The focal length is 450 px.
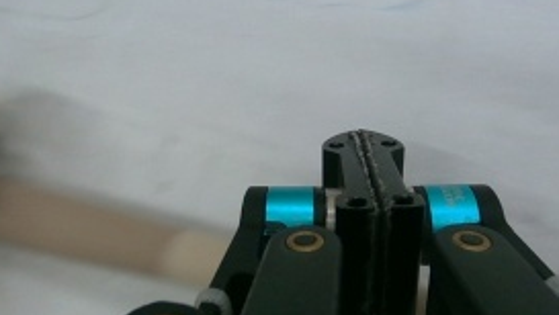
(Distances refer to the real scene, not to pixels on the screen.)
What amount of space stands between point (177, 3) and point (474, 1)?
0.108 meters

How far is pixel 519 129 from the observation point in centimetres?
11.2

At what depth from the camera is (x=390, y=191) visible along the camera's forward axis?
0.253ft

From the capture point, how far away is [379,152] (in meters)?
0.090

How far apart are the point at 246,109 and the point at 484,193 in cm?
8.6

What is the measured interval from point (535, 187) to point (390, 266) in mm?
57

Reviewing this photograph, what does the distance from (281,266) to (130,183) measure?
105 mm

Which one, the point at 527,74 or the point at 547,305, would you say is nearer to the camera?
the point at 547,305

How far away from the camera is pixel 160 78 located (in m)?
0.165

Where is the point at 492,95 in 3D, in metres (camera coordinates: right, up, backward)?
(0.059, 0.017, -0.118)

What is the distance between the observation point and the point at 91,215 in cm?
15.9

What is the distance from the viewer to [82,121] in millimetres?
174

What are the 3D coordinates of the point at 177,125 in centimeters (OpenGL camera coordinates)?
(-3.5, 1.1, -15.6)

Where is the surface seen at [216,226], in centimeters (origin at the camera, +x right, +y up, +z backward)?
(-1.9, -2.1, -13.9)

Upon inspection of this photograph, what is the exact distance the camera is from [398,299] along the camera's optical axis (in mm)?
77

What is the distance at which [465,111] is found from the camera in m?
0.119

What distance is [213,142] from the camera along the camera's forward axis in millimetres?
148

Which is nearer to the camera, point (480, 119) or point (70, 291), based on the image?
point (480, 119)

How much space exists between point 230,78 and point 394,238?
0.096 metres

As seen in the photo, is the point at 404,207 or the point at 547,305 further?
the point at 404,207

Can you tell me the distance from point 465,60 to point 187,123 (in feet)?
0.301

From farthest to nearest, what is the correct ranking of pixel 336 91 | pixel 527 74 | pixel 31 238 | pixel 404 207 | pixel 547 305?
pixel 31 238 → pixel 336 91 → pixel 527 74 → pixel 404 207 → pixel 547 305

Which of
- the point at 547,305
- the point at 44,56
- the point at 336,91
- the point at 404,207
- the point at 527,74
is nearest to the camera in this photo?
the point at 547,305
